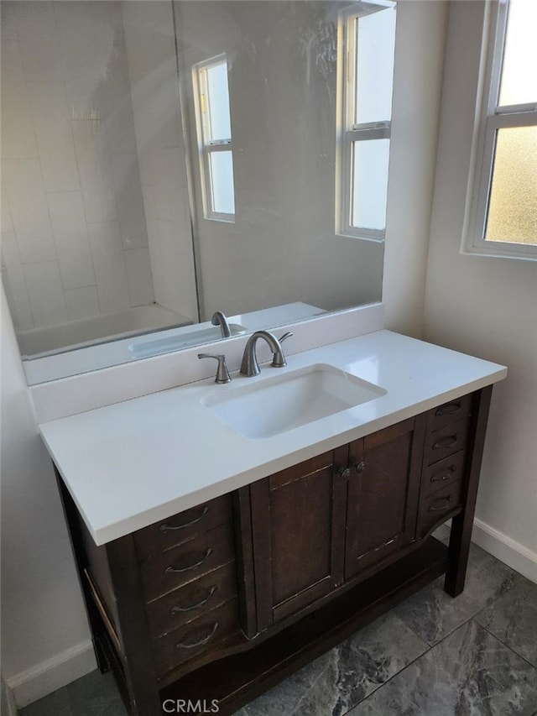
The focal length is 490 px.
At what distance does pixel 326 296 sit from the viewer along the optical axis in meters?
1.93

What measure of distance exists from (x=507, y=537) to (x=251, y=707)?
3.86ft

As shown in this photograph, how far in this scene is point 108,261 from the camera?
5.04 ft

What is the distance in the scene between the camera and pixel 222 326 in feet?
5.56

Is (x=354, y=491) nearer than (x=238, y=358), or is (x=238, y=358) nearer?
(x=354, y=491)

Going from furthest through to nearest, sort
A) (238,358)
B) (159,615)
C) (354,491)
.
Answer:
1. (238,358)
2. (354,491)
3. (159,615)

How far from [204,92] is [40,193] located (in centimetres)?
70

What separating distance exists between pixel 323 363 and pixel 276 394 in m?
0.21

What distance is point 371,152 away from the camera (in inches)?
72.4

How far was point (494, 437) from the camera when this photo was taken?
76.4 inches

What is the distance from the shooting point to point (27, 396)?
51.3 inches

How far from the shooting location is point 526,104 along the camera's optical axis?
1630 millimetres

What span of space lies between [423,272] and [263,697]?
165 centimetres

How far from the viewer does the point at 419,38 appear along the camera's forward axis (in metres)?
1.73

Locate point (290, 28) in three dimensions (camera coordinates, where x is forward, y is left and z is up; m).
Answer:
(1.74, -0.08, 1.17)

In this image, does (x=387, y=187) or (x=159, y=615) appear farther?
(x=387, y=187)

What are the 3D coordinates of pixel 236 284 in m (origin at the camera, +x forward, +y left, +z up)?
(1.82, 0.12, 0.27)

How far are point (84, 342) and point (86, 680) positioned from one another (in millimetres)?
1100

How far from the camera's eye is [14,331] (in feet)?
4.17

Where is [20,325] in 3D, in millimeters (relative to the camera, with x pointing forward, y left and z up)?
(1289, 652, 86)

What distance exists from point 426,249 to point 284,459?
50.0 inches

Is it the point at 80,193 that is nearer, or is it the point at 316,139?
the point at 80,193

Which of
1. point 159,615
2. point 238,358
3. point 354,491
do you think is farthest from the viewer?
point 238,358
